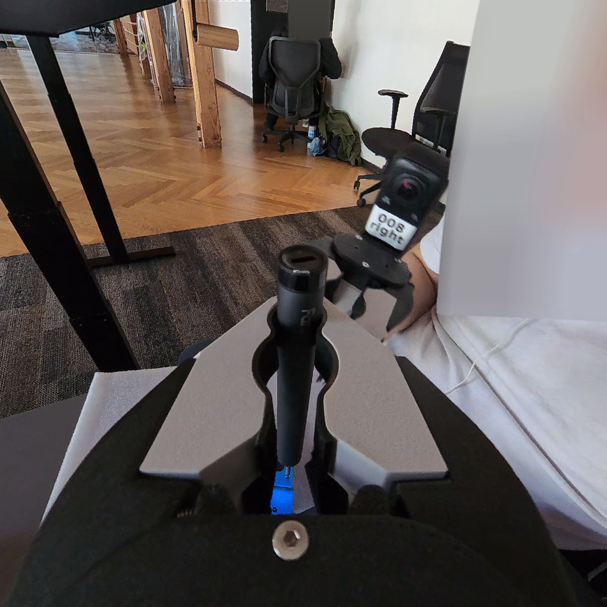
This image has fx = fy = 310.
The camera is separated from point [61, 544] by five centimetres.
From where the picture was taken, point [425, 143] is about two hundred fifty centimetres away.
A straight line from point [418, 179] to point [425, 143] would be two hundred sixty-nine centimetres long.
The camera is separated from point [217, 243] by one hundred ninety-one centimetres.
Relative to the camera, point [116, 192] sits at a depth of two hundred thirty-four centimetres.
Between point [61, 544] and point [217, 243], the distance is one hundred ninety-seven centimetres.
